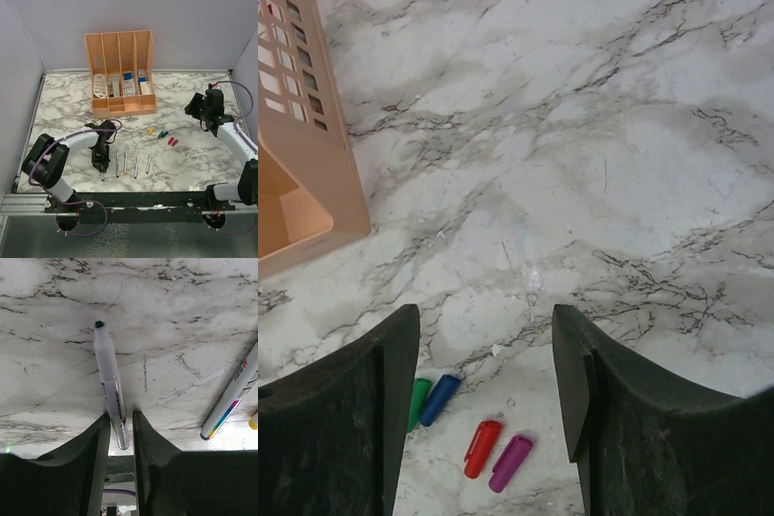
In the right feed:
the magenta cap near (511, 462) further than 40 cm from cam
No

Camera-to-blue cap near (440, 398) range?
29.3 cm

Which one is less deep in the scene, the spot at (336, 456) or the red cap near (481, 448)?
The spot at (336, 456)

